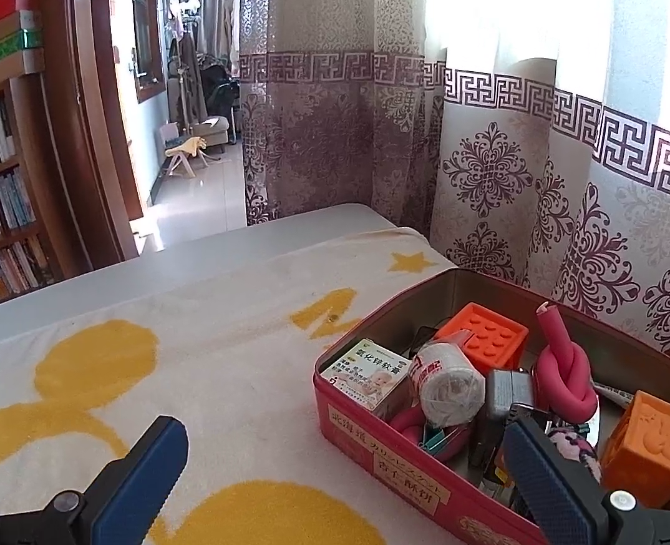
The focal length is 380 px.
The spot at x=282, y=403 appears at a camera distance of 27.8 cm.
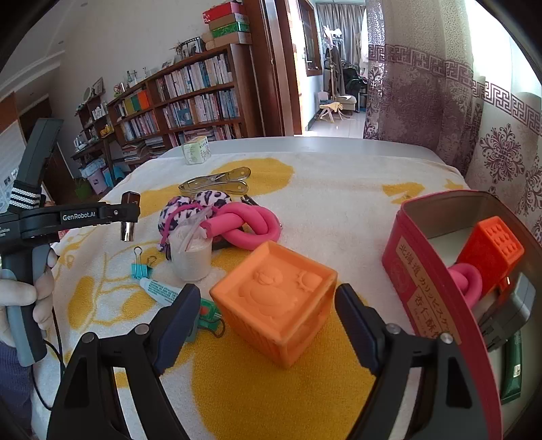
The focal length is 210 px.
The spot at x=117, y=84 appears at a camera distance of 129.0 cm.
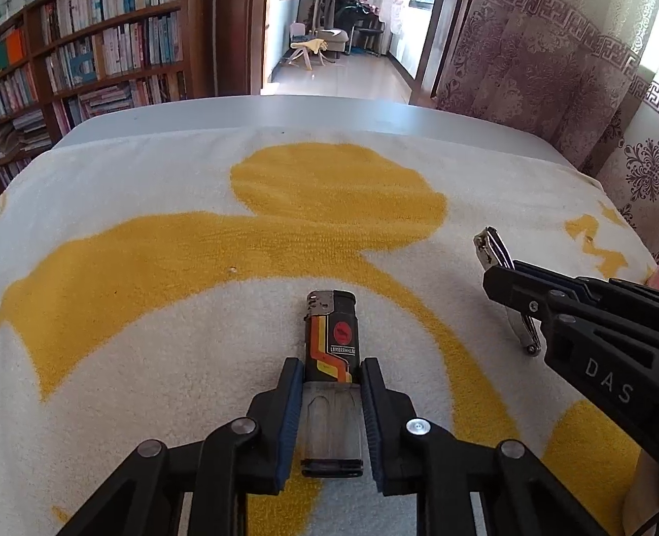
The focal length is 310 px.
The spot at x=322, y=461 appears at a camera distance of 9.6 cm.
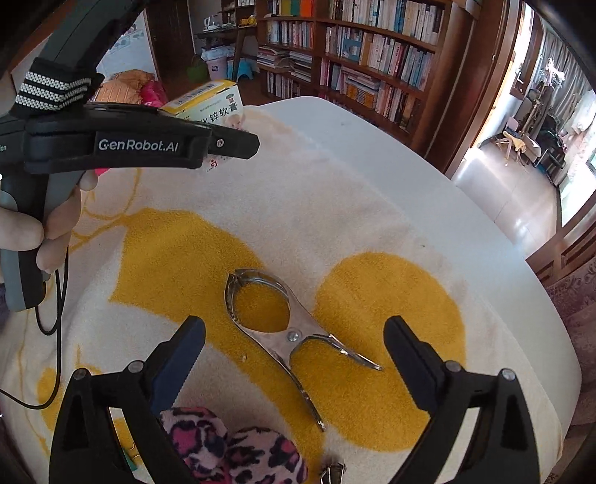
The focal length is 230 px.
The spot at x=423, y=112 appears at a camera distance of 75.7 cm.
